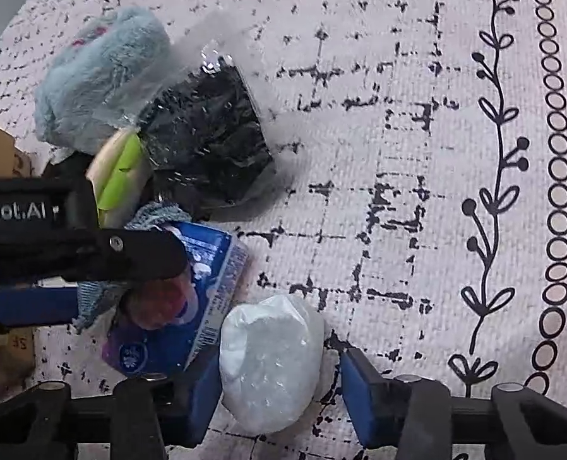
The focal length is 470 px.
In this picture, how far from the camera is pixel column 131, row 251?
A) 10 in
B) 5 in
B
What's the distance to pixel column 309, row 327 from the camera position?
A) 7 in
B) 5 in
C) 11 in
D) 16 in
B
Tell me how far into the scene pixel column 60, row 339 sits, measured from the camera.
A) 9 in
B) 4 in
A
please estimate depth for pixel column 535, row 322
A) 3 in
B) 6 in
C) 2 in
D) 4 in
B
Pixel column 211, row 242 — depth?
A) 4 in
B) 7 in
B
